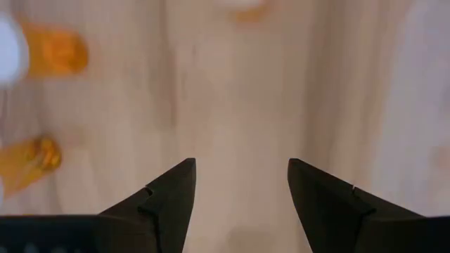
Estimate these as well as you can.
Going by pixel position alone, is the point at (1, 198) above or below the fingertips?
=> below
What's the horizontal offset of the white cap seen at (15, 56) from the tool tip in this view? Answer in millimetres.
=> left 134 millimeters
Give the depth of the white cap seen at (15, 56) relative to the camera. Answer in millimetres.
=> approximately 133 millimeters
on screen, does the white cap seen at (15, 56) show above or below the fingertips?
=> above
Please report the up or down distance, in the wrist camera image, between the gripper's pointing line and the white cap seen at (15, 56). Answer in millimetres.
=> up 48 millimeters
